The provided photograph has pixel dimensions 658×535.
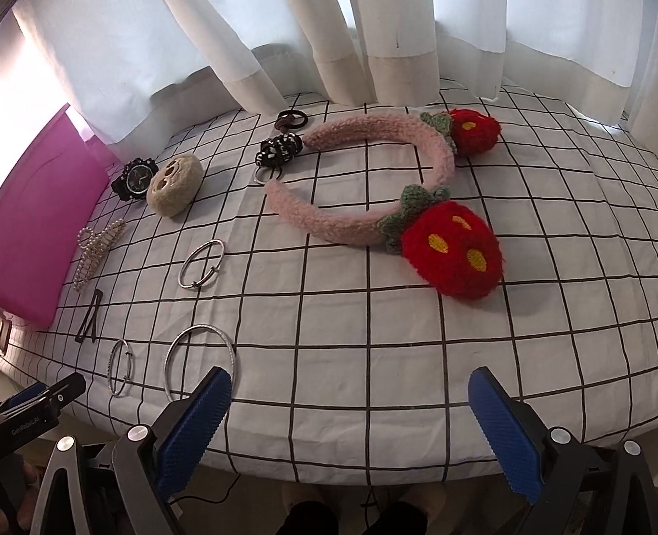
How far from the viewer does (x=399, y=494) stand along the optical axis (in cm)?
66.1

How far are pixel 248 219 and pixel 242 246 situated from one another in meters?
0.029

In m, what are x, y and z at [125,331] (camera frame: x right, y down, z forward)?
(-0.203, 0.057, 0.238)

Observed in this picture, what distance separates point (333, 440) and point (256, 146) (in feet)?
1.012

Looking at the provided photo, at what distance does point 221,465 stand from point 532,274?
0.859 ft

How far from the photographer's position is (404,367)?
0.168 m

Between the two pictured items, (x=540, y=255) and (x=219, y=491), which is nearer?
(x=540, y=255)

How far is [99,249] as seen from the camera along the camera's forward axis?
0.990ft

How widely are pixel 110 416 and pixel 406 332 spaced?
274mm

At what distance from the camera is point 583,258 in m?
0.166

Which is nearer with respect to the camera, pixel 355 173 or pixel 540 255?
pixel 540 255

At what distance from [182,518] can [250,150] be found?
126.7 cm

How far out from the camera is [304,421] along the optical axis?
16.4cm

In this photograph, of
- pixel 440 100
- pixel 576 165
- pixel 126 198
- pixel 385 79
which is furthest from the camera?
pixel 126 198

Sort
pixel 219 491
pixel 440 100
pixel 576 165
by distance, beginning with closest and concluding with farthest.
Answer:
pixel 576 165
pixel 440 100
pixel 219 491

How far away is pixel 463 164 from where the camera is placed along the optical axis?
0.237 m

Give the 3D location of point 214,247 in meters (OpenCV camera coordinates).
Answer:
(-0.104, -0.019, 0.255)

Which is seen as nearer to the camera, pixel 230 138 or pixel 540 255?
pixel 540 255

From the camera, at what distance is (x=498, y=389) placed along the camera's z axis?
0.082 metres

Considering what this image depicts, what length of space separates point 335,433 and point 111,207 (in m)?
0.460

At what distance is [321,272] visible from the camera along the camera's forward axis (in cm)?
21.5

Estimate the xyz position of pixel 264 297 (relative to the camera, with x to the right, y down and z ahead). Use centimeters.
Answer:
(-4.7, 2.2, 21.5)

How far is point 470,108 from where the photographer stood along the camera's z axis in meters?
0.280
